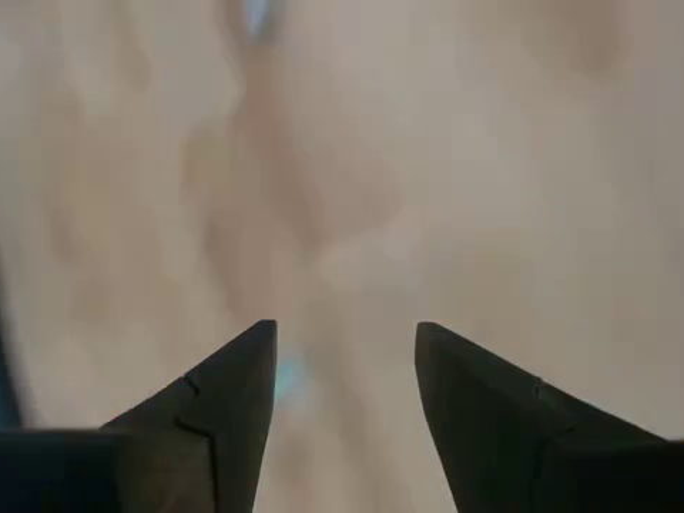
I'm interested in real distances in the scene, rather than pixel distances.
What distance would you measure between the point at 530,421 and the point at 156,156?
0.705 ft

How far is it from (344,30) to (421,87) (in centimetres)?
4.3

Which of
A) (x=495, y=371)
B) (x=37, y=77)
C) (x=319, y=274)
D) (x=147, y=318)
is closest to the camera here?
(x=495, y=371)

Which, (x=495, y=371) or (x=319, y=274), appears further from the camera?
(x=319, y=274)

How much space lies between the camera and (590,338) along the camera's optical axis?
0.17 meters

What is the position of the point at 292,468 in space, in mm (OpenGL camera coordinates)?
(-22, -94, -204)

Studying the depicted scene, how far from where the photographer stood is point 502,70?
0.589ft

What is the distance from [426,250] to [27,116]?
0.24 metres

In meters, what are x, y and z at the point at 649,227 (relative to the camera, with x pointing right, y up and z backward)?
(0.105, 0.010, -0.165)

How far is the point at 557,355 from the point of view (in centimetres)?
17.3

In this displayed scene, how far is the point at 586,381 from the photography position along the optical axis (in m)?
0.17

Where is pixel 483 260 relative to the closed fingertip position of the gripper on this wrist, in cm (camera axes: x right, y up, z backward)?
(5.1, 1.8, -7.1)

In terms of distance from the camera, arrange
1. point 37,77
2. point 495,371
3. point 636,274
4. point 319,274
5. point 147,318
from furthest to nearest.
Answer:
1. point 37,77
2. point 147,318
3. point 319,274
4. point 636,274
5. point 495,371

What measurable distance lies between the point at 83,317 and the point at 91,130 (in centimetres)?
10.1

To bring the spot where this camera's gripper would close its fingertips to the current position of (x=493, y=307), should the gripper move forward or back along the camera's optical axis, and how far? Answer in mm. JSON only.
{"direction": "forward", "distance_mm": 70}

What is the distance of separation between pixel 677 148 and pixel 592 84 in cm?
3.6

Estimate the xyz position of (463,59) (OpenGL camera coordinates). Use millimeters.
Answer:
(47, 77, -183)

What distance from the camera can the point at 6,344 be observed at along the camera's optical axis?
0.26 meters

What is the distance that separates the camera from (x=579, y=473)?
0.176ft

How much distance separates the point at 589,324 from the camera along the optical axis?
0.559ft

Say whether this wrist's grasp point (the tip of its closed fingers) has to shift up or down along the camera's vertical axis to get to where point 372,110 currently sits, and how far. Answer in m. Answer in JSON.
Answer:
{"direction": "up", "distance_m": 0.080}

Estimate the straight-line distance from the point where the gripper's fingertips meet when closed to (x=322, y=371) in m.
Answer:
0.10

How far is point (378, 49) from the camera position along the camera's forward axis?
0.634 ft

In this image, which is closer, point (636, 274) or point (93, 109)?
point (636, 274)

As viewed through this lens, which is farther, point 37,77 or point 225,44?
point 37,77

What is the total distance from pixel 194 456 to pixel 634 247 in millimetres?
167

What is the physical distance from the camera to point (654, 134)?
165 millimetres
